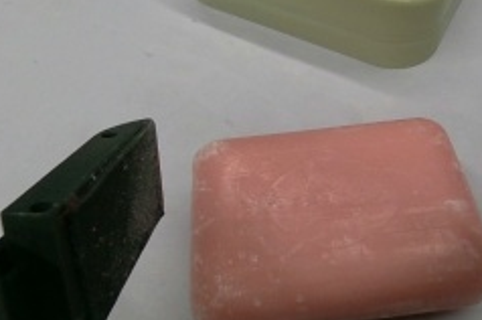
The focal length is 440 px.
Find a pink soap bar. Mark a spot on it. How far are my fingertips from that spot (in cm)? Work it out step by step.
Where the fingertips would meet: at (337, 151), depth ≈ 11.2 cm
Pink soap bar: at (341, 240), depth ≈ 10.9 cm
Forward = object depth - fingertip depth = 10.9 - 11.2 = -0.3 cm
Right of the fingertips ≈ 0.1 cm
Down from the fingertips ≈ 2.2 cm
Total distance = sqrt(forward^2 + right^2 + down^2) = sqrt((-0.3)^2 + 0.1^2 + 2.2^2) = 2.2 cm
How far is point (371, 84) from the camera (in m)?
0.177
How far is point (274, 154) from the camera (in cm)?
12.4
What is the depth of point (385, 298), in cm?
10.5
